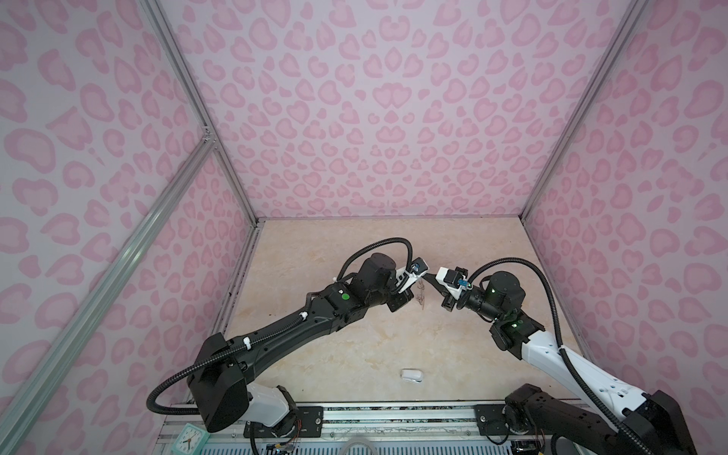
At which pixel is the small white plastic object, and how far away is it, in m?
(409, 374), 0.810 m
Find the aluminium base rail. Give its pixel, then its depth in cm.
(490, 418), 75.0 cm
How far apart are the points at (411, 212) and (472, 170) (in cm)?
30.4
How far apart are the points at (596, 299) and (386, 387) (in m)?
0.703
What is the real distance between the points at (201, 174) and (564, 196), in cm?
126.1
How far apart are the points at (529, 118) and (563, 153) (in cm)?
18.8
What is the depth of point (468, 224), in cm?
121.0
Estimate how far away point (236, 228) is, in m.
1.143
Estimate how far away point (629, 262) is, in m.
0.774
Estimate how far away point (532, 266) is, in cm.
55.2
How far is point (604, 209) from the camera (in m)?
0.855
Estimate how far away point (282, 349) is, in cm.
47.0
